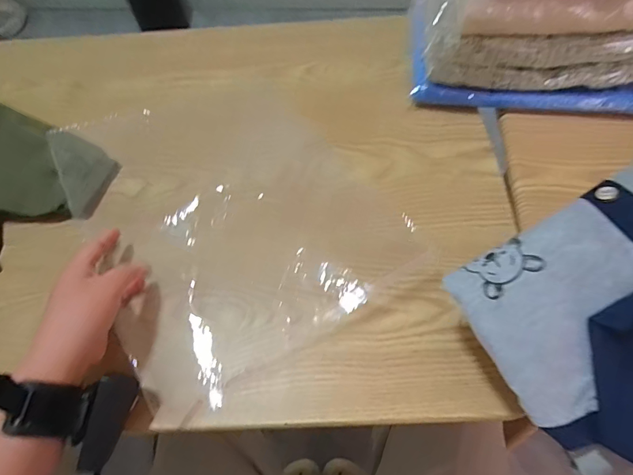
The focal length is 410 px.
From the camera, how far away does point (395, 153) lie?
1.651 ft

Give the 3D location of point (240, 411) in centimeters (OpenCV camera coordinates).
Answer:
(-6.6, 15.1, 35.4)

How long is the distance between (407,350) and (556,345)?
13.1cm

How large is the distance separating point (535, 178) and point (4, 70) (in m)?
0.782

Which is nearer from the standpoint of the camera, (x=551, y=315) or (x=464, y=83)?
(x=551, y=315)

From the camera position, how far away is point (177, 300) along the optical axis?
1.348 ft

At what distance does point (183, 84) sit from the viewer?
59.7 centimetres

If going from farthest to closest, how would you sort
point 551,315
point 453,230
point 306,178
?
1. point 306,178
2. point 453,230
3. point 551,315

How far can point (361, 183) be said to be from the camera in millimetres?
479

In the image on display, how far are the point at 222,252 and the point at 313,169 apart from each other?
152mm

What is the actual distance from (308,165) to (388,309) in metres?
0.209

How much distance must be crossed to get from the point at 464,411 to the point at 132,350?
0.984ft

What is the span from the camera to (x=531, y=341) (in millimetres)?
281

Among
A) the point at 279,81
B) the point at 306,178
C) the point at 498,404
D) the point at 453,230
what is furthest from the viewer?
the point at 279,81

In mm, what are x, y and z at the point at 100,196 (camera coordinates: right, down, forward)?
(-253, -48, 478)

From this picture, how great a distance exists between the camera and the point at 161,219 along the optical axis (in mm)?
461

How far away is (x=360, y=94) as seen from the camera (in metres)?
0.560

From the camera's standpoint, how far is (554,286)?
27.9cm

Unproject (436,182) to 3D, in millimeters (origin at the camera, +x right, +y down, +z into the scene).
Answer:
(139, -64, 475)

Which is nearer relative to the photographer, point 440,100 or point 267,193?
point 267,193

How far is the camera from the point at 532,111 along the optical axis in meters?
0.530

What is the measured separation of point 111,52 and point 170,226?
1.137 ft

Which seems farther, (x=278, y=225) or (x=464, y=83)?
(x=464, y=83)
